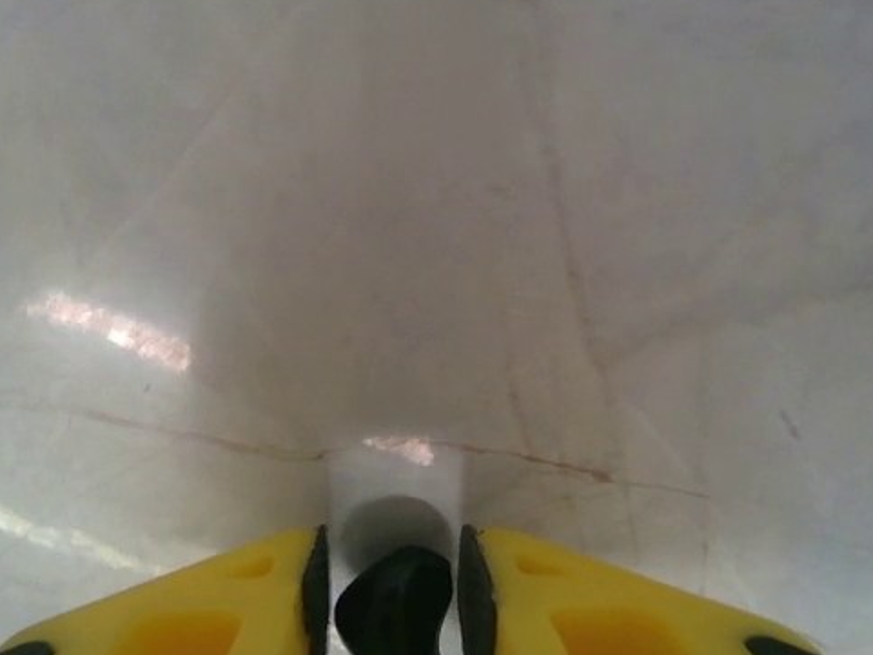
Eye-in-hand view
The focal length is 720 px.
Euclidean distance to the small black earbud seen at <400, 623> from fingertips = 0.3 in.
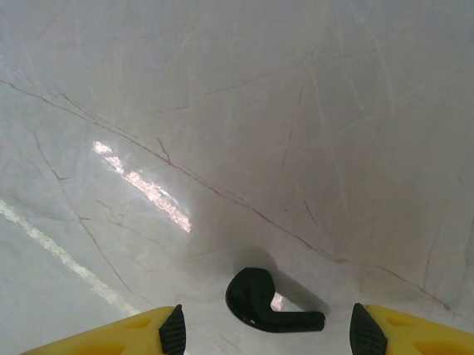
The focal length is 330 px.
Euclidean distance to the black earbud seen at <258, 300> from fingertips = 0.4 in.
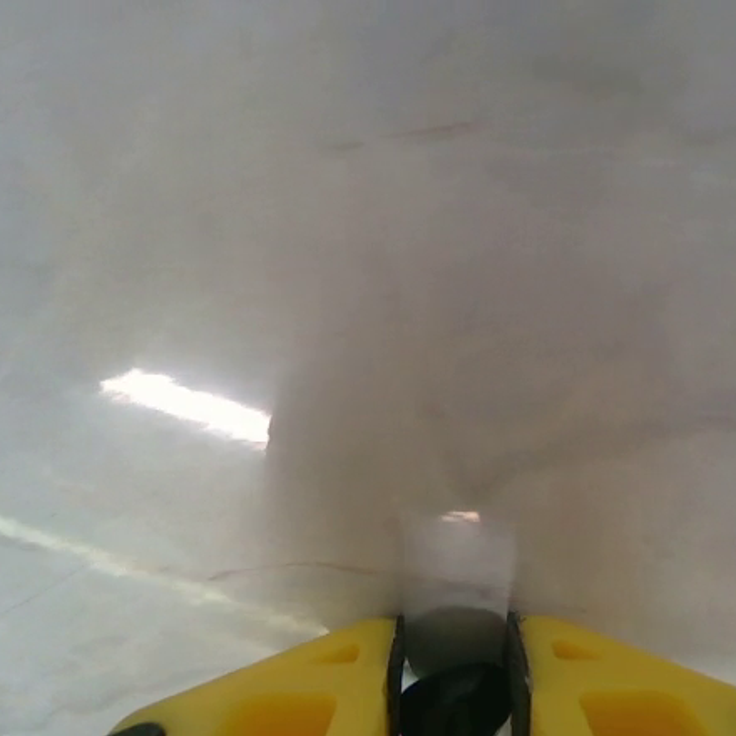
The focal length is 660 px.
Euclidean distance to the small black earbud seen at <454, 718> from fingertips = 0.3 in.
